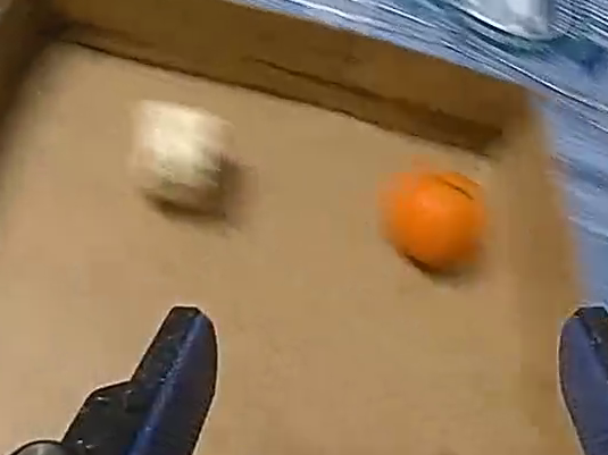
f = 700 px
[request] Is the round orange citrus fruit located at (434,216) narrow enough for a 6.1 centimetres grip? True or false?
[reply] true
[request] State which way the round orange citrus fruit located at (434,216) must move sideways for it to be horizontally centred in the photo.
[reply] left
